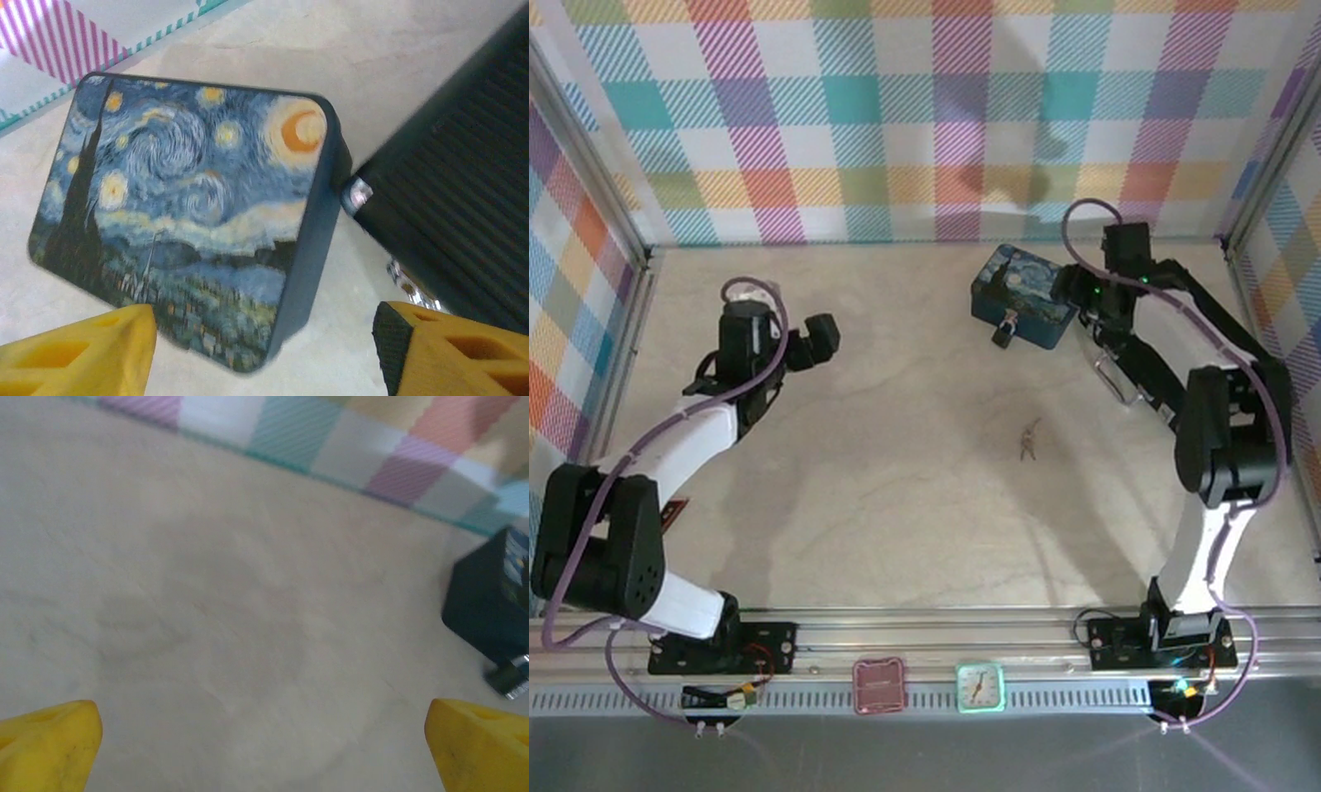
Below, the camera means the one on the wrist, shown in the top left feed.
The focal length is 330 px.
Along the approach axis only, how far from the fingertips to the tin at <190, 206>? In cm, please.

7.5

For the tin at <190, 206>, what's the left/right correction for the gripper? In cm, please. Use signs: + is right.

-3.7

